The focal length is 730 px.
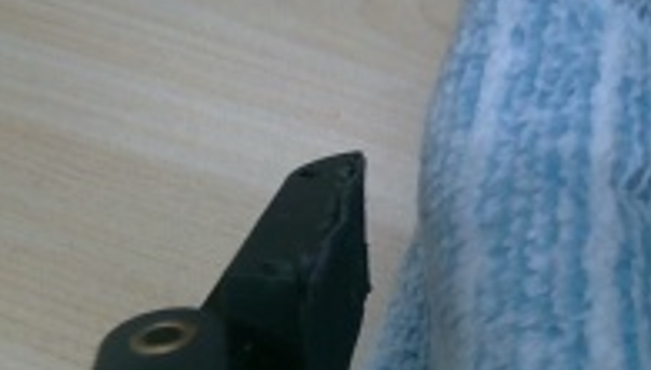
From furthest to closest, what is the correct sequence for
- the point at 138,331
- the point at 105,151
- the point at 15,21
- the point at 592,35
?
the point at 15,21 → the point at 105,151 → the point at 592,35 → the point at 138,331

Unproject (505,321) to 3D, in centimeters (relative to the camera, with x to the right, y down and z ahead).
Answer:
(2.0, 1.5, 7.7)

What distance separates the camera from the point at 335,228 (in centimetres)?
8.3

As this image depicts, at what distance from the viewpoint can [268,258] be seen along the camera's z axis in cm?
7.5

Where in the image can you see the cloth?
(625, 61)

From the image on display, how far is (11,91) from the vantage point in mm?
188

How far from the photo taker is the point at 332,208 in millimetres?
86

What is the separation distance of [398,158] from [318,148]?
0.02m

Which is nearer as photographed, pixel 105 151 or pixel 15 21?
pixel 105 151

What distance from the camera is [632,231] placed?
0.08 meters

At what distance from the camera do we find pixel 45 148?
17.7 cm

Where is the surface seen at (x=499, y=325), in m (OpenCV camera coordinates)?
(0.019, 0.015, 0.077)

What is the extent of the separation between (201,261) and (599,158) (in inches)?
3.68

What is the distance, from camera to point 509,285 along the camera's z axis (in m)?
0.08

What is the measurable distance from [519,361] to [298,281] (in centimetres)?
2.5

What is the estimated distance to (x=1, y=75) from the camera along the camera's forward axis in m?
0.19

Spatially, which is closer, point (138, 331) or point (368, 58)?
point (138, 331)

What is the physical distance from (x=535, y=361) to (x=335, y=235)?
2.6 centimetres
